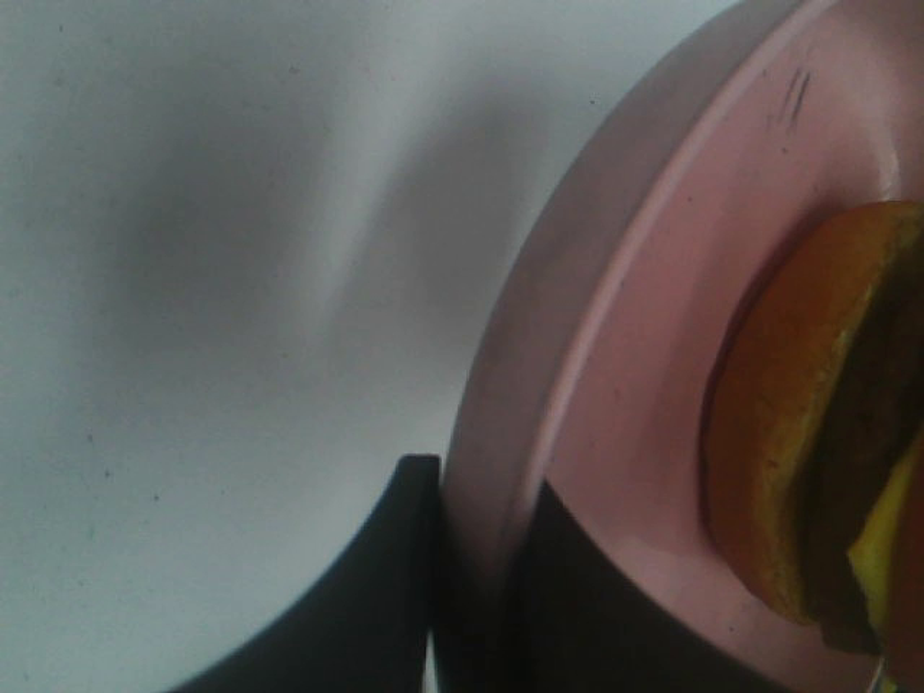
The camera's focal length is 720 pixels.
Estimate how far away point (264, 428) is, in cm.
21.4
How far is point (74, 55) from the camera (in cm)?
17.0
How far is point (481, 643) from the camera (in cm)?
8.7
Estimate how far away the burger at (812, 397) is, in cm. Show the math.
True span: about 8.3 cm
Opposite edges: (812, 233), (812, 622)
Span in the image = 622 - 233 = 389 px
Depth = focal length * true span / span in the image = 720 * 8.3 / 389 = 15.4 cm
